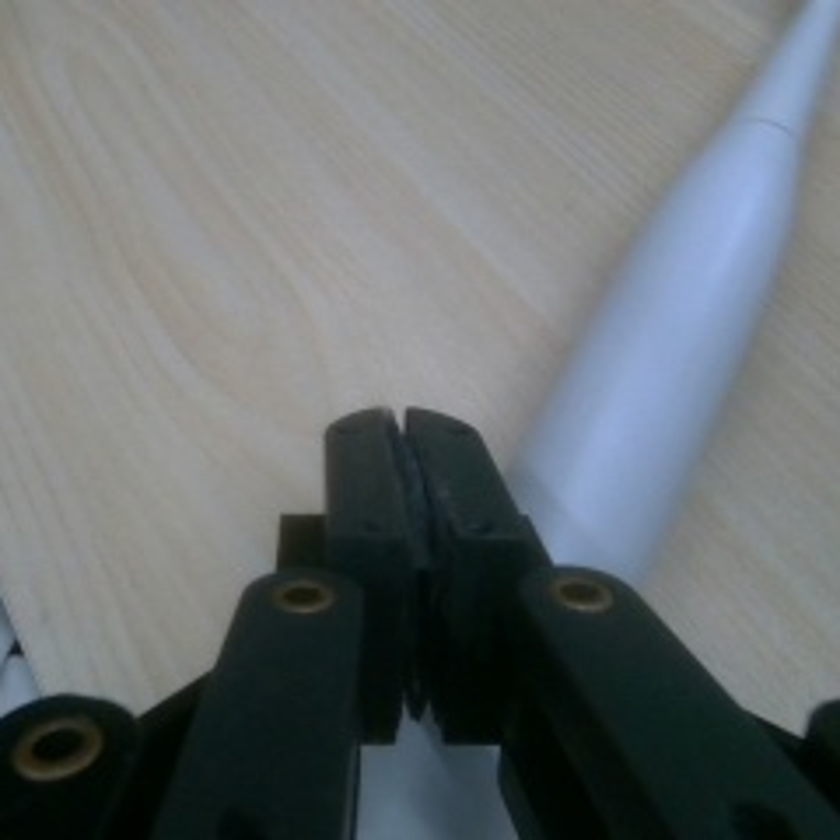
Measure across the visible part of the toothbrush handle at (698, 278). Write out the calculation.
Actual span ≈ 2.5 cm
Edges: (635, 248), (762, 308)
Span in the image = √((762 - 635)² + (308 - 248)²) = 140 px
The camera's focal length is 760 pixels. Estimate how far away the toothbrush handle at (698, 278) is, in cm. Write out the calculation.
Distance = focal length × actual span / span in the image = 760 × 2.5 / 140 = 13.6 cm
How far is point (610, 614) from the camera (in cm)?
6.7
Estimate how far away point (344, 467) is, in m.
0.091
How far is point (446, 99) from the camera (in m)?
0.173
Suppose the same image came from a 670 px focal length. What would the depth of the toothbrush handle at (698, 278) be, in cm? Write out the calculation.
Distance = focal length × actual span / span in the image = 670 × 2.5 / 140 = 12.0 cm
